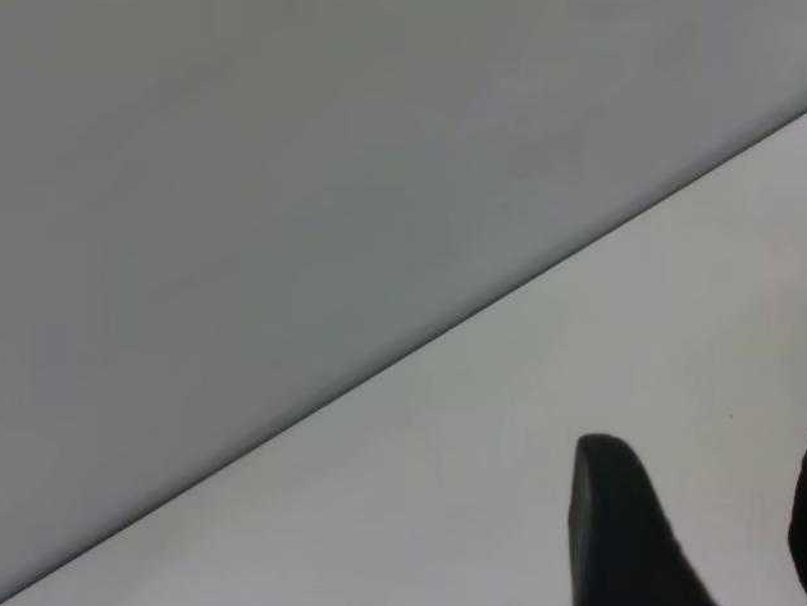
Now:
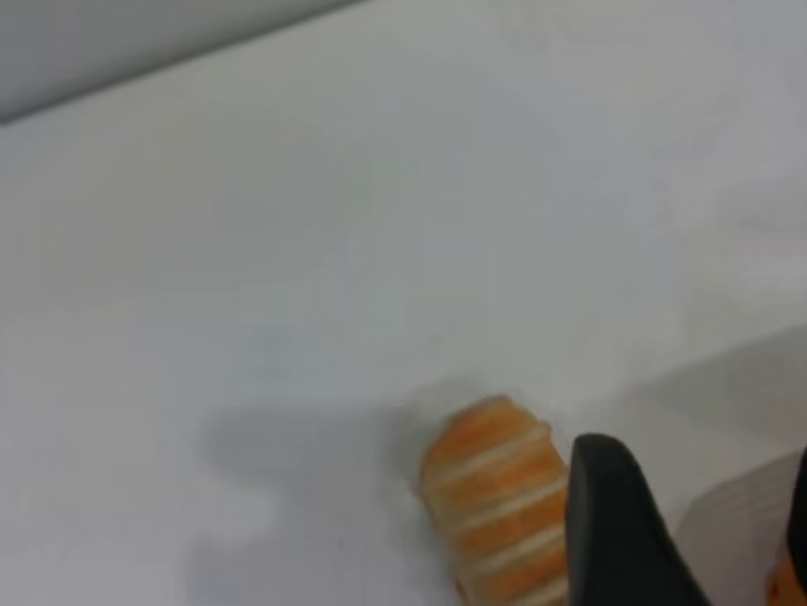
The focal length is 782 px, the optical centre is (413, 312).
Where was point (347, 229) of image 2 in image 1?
[451, 534]
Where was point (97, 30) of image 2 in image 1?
[242, 409]
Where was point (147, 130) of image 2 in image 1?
[286, 476]
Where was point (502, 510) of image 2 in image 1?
out of view
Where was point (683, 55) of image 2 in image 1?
[716, 326]
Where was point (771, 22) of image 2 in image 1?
[792, 279]
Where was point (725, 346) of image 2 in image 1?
out of view
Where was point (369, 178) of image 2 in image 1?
[463, 484]
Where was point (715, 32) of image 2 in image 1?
[741, 300]
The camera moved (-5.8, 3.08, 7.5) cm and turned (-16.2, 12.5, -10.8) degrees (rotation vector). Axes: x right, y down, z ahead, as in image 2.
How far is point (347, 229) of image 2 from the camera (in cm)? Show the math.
Same point in image 1: (451, 534)
Lens distortion: small
Without the rotation = (451, 534) rotated by (16.2, -12.5, 10.8) degrees = (260, 296)
Parallax in x = 260 - 347 = -87 px
Pixels from centre = 260 - 413 = -153 px
Depth = (focal length * move right - pixels from centre * move ahead) / parallax = (782 * (-5.8) - (-153) * 7.5) / (-87) = (-4535.6 - (-1147.5)) / (-87) = -3388.1 / (-87) = 38.9 cm
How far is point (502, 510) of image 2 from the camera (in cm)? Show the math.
Same point in image 1: out of view, so can't triangulate
Depth by eye ~ 31.8 cm
